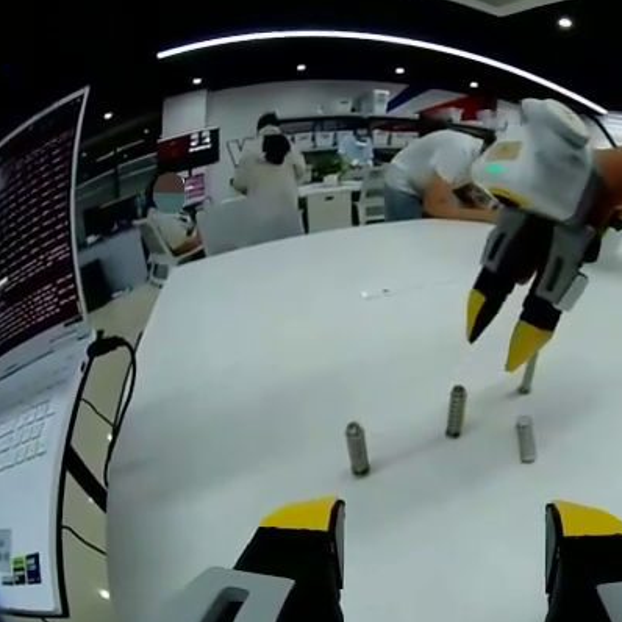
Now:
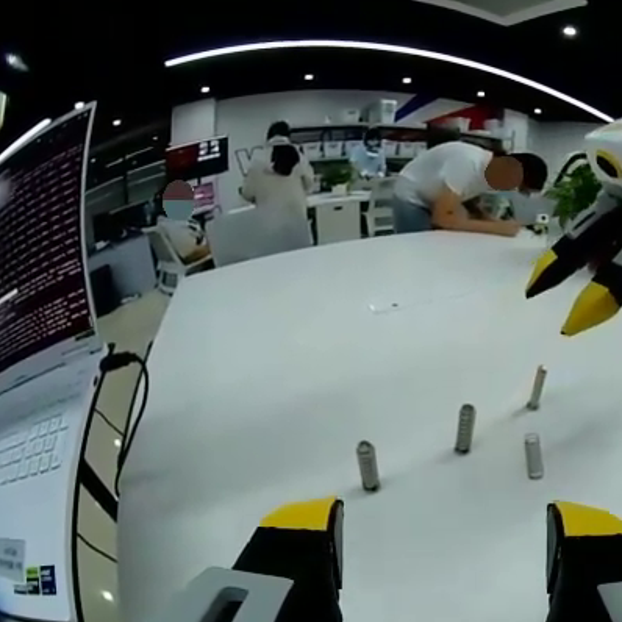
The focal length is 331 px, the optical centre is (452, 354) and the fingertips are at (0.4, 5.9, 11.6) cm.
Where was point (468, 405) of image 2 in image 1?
[458, 386]
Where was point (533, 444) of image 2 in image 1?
[525, 428]
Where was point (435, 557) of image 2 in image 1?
[428, 543]
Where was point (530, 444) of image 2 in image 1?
[522, 428]
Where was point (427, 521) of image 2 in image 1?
[419, 506]
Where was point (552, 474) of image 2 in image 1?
[544, 457]
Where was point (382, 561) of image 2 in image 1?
[377, 548]
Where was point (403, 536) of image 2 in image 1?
[395, 522]
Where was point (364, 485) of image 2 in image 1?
[354, 468]
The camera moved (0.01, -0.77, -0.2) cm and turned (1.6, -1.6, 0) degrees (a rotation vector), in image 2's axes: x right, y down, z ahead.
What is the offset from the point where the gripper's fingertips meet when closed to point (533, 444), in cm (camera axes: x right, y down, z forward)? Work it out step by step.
In image 1: (525, 428)
Lens distortion: small
Without the rotation = (525, 428) rotated by (-1.6, 1.6, 0) degrees = (535, 438)
Disparity in y = 438 - 444 = -6 px, too small to triangulate
Depth by eye ≈ 32.6 cm
Right of the camera ≈ 8.4 cm
Down from the camera ≈ 9.3 cm
Offset = (right, down, depth) - fingertips = (8.4, 9.3, 32.6) - (0.4, 5.9, 11.6) = (8.0, 3.4, 21.0) cm
Is that point where the fingertips would close? no
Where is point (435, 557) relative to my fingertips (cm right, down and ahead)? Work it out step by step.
In image 1: (428, 543)
Lens distortion: too large to triangulate
Depth by eye ≈ 22.5 cm
Right of the camera ≈ -1.3 cm
Down from the camera ≈ 15.9 cm
Offset = (right, down, depth) - fingertips = (-1.3, 15.9, 22.5) - (0.4, 5.9, 11.6) = (-1.7, 10.0, 10.9) cm
Is that point where the fingertips would close? no
